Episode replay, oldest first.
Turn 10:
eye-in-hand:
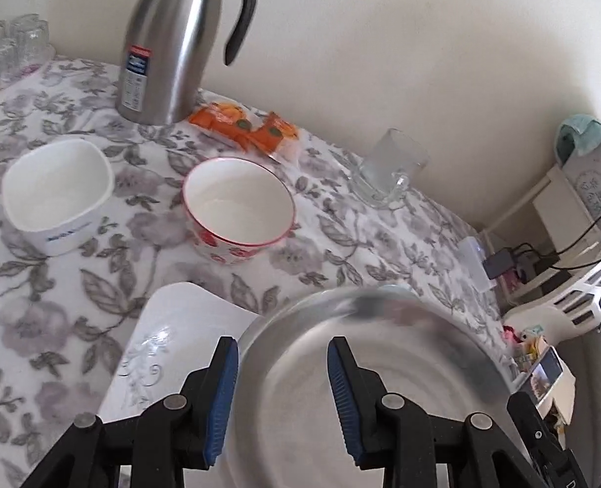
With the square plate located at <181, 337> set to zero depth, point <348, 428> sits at -15.9 centimeters.
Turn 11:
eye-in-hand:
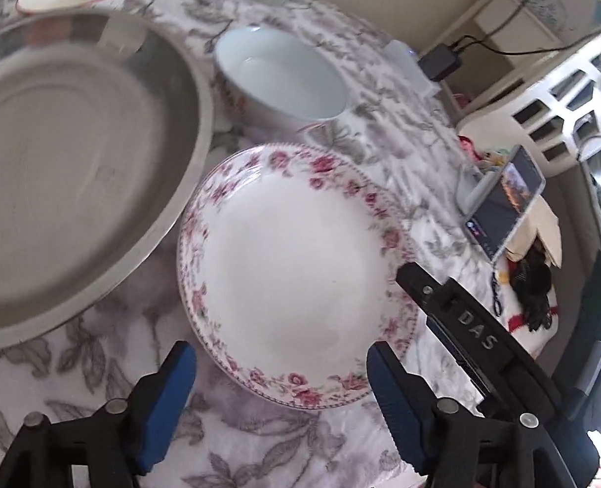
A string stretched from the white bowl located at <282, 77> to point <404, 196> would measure 16.6 centimeters.
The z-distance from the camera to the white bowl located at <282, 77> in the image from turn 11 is 23.8 centimeters.
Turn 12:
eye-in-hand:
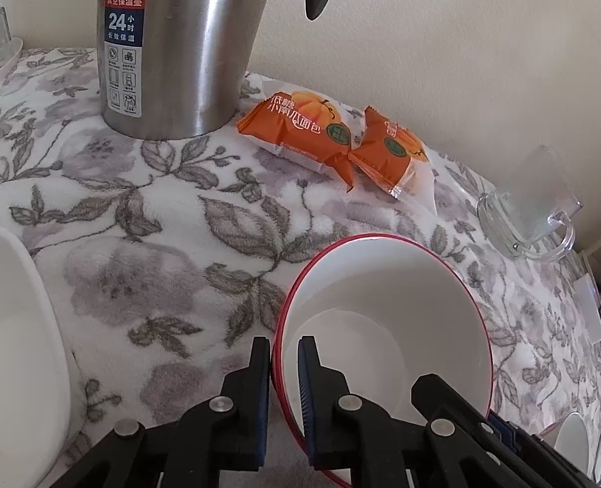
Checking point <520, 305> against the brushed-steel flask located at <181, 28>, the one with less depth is the brushed-steel flask located at <181, 28>.
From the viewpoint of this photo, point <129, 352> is 12.6 centimeters away.
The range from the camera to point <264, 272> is 17.2 centimeters.
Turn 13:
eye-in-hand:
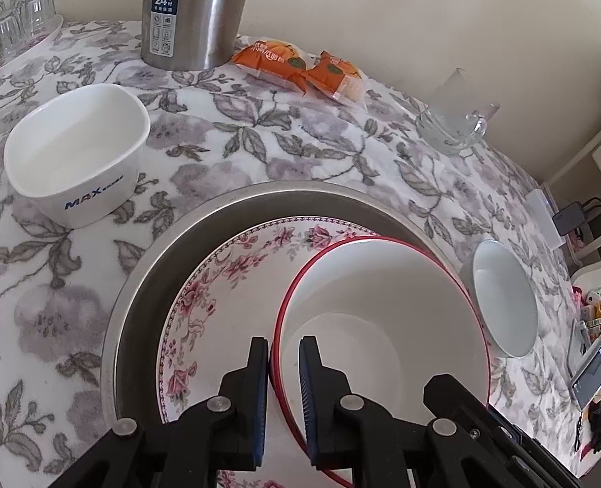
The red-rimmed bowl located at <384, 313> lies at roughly 16.6 centimeters from the camera.
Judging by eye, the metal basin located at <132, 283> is 12.7 centimeters from the camera.
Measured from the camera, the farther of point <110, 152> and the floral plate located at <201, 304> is point <110, 152>.
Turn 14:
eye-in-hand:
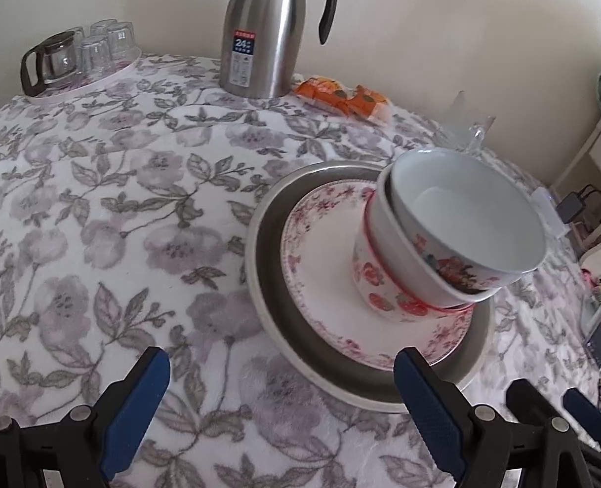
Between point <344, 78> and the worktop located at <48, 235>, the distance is 59.5 centimeters.
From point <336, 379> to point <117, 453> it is 14.6 centimeters.
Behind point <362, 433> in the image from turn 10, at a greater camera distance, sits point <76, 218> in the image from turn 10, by 12.6 centimeters.
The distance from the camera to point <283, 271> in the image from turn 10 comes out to 33.5 centimeters.
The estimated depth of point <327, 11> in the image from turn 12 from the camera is 26.1 centimeters.
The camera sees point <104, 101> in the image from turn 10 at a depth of 35.9 centimeters.
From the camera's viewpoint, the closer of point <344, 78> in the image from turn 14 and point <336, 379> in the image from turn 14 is point <336, 379> in the image from turn 14.
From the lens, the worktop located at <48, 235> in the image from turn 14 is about 23.7 centimeters away.
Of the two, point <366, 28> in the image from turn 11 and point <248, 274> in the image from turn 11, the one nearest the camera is point <248, 274> in the image from turn 11.
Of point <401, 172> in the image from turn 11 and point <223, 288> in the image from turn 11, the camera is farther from point <401, 172> in the image from turn 11.
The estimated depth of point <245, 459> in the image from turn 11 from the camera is 14.7 centimeters.
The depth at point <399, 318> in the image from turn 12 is 16.4 centimeters.
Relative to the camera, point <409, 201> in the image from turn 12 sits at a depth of 23.6 centimeters.
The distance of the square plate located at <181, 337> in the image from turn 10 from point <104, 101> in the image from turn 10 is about 38.7 centimeters.
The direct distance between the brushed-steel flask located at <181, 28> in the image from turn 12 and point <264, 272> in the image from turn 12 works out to 16.2 centimeters.
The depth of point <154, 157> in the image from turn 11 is 15.4 centimeters.
